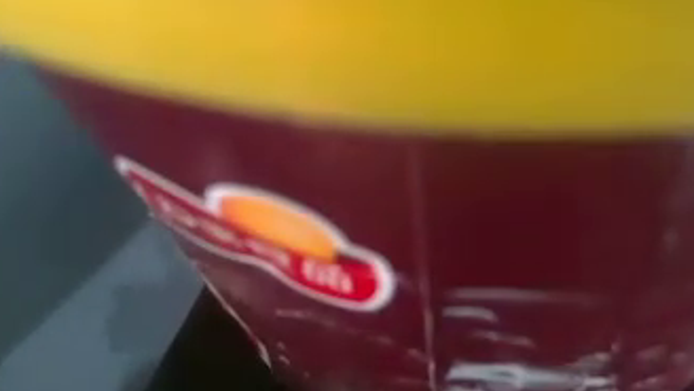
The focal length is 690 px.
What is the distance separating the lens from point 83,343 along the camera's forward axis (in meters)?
0.243

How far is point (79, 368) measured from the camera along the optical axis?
0.789ft

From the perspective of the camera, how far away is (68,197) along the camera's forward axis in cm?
26.5

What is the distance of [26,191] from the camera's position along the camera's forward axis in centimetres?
26.7

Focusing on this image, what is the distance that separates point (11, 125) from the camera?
27.8cm
